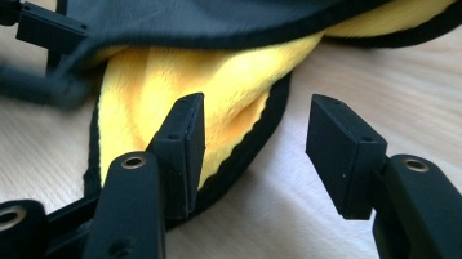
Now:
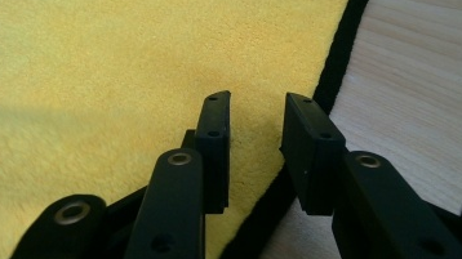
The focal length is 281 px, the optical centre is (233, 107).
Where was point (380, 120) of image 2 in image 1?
out of view
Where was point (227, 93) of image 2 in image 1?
on the gripper
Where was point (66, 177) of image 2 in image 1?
out of view
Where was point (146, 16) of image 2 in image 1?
hidden
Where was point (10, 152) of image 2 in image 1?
out of view
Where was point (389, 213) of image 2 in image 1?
on the gripper
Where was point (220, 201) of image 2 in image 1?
on the gripper
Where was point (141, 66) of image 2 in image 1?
hidden
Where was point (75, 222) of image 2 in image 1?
on the gripper
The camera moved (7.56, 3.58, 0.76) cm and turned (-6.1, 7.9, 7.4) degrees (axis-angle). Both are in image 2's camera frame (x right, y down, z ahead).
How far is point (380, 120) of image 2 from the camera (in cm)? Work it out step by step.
In image 1: out of view, so can't triangulate
Depth by eye: about 12.3 cm
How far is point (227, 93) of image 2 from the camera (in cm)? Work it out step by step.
In image 1: it moves with the camera, so can't triangulate
Depth by eye: about 10.2 cm
